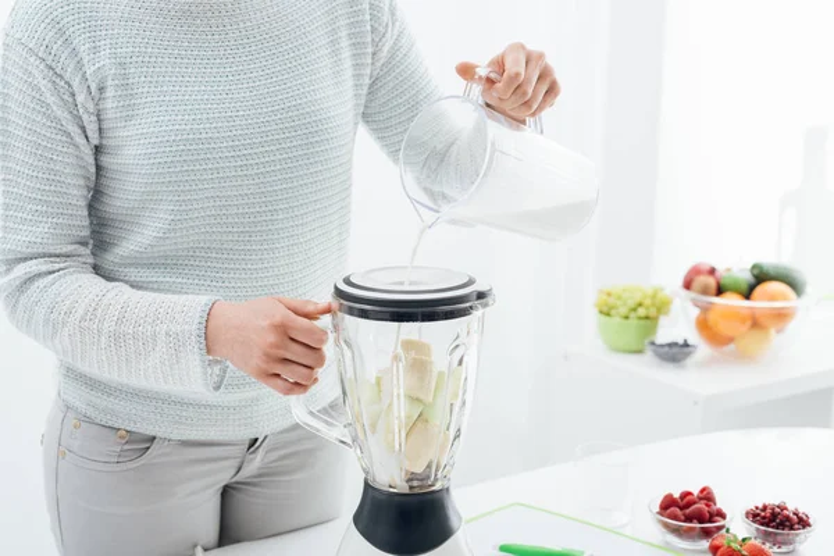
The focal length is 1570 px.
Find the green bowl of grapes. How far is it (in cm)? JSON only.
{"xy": [630, 316], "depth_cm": 289.5}
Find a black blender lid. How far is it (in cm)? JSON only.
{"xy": [410, 295], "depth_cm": 166.3}
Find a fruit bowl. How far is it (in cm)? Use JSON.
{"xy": [742, 323], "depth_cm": 281.7}
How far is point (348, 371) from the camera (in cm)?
177.9
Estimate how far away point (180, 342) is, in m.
1.833
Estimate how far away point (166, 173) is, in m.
1.955
